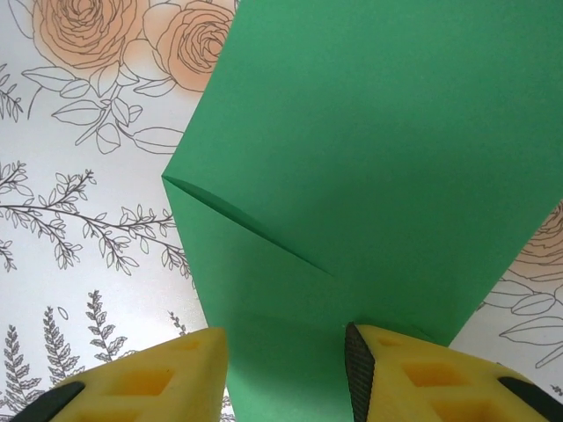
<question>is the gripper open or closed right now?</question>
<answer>it's open</answer>
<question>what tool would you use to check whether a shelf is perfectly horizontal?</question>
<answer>a spirit level</answer>
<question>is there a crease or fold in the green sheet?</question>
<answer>yes, the green sheet has a fold running in from its left corner.</answer>
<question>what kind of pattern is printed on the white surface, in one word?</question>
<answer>floral</answer>
<question>What's the camera's distance to the spot at (154,374) (cm)?</question>
<answer>Estimated at 7.0 cm.</answer>
<question>The spot at (369,158) vs the spot at (522,382): is the first one farther from the camera? (yes/no)</question>
<answer>Yes.</answer>
